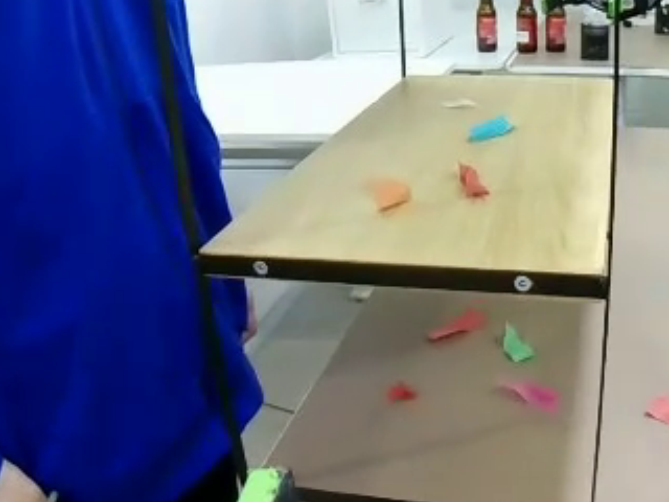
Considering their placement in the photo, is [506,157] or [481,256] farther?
[506,157]

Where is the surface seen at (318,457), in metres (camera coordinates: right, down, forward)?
(-0.012, 0.131, 0.474)

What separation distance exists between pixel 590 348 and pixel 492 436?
128 millimetres

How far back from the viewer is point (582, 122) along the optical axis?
0.525 metres

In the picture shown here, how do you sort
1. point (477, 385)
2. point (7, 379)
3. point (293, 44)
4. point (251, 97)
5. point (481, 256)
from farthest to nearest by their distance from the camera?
1. point (293, 44)
2. point (251, 97)
3. point (7, 379)
4. point (477, 385)
5. point (481, 256)

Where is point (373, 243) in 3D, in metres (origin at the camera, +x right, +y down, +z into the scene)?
(0.018, -0.004, 0.366)

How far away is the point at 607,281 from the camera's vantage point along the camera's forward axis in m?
0.313

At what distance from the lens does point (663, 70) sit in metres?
1.869

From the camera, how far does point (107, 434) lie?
0.625 metres

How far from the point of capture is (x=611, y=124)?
518 mm

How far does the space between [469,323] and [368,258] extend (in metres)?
0.270

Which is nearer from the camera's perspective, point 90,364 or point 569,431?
point 569,431

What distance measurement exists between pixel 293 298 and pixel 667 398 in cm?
209.1

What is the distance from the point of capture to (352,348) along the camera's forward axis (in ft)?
1.929

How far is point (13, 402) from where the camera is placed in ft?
1.895

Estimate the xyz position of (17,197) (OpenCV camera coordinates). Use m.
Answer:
(-0.243, -0.040, 0.546)

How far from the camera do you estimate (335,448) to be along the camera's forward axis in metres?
0.481

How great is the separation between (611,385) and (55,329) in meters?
0.428

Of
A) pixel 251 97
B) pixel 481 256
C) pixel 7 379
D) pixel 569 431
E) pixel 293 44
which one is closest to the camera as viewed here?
pixel 481 256

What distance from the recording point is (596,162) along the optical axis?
0.447 meters

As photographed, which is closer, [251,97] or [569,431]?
[569,431]

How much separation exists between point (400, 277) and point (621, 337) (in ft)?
0.936

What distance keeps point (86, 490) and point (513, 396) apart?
376 mm
